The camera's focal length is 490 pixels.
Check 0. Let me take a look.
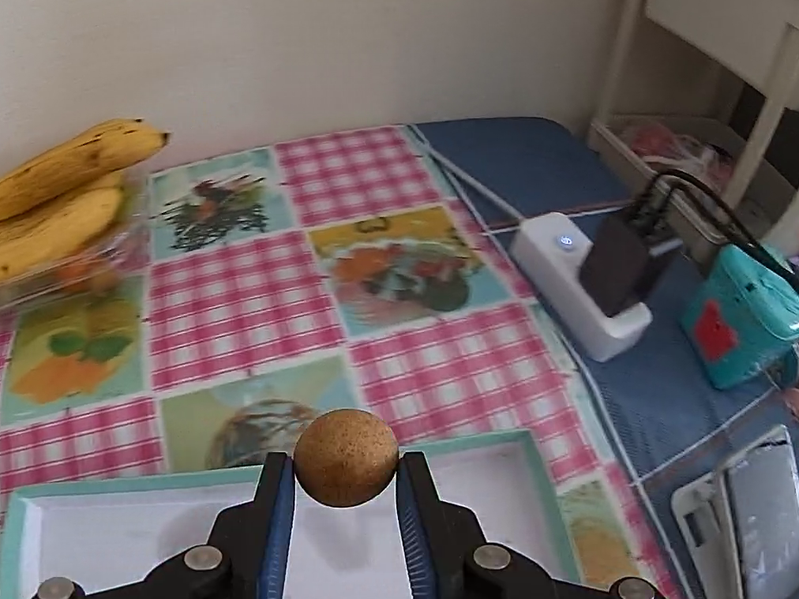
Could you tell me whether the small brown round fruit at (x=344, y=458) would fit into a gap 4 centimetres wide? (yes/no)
yes

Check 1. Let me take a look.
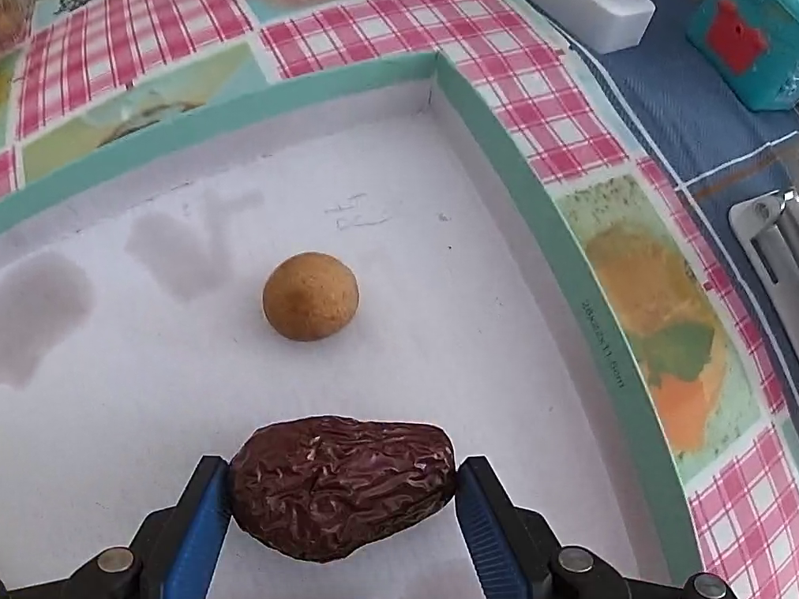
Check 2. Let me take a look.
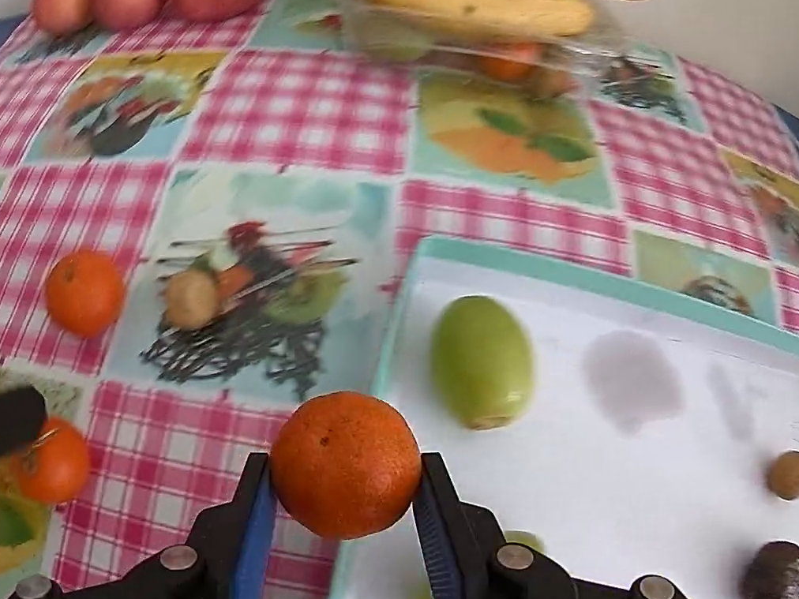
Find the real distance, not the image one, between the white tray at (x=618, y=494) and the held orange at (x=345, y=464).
14.0 centimetres

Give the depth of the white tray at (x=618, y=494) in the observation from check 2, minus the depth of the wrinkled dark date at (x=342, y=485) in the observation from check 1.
7.0 centimetres

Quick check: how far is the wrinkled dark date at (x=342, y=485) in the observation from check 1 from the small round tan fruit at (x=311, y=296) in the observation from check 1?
5.1 centimetres

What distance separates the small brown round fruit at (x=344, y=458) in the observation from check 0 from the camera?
11.3 centimetres

